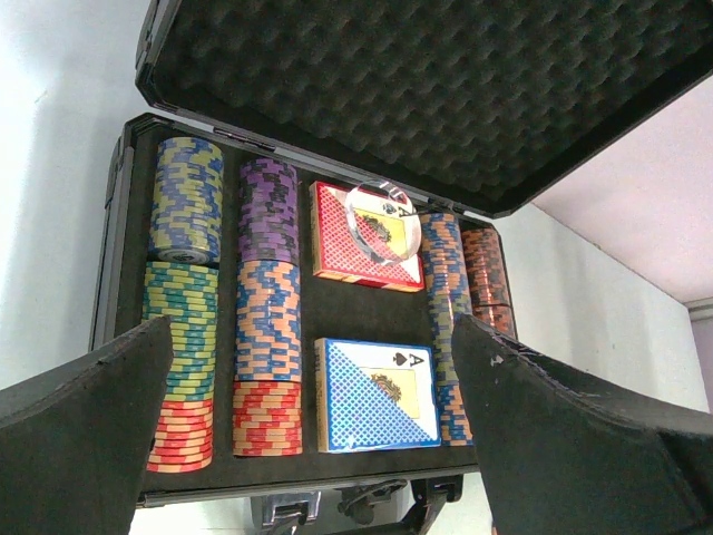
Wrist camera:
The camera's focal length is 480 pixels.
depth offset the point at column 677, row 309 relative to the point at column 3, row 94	56.0 centimetres
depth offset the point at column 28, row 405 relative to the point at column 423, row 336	-27.5 centimetres
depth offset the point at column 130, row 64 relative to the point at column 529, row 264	-25.3 centimetres
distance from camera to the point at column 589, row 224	66.3 centimetres
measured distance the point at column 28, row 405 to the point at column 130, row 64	31.4 centimetres
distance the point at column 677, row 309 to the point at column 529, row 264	41.4 centimetres
